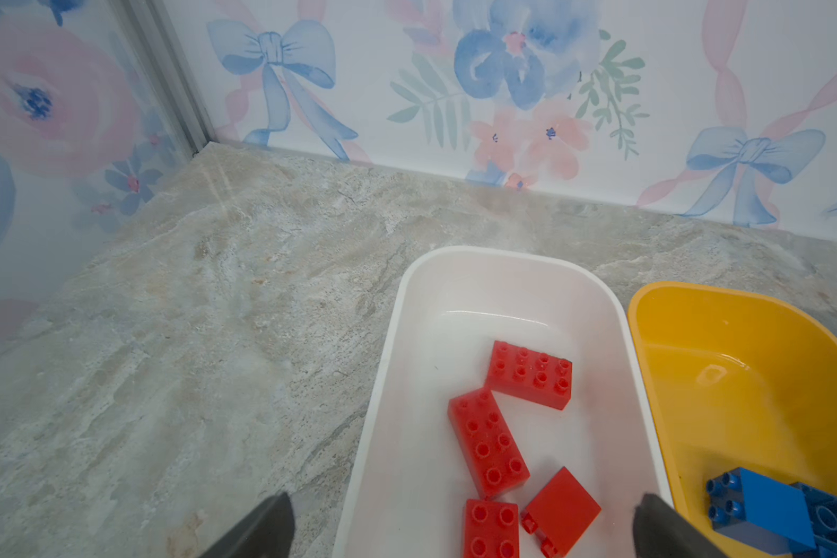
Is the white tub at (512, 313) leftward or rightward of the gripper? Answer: right
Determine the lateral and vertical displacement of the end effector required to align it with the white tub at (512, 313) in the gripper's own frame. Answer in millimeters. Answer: 48 right and 59 down
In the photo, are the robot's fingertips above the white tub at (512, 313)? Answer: no
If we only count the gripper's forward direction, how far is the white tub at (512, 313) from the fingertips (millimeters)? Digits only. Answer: 221
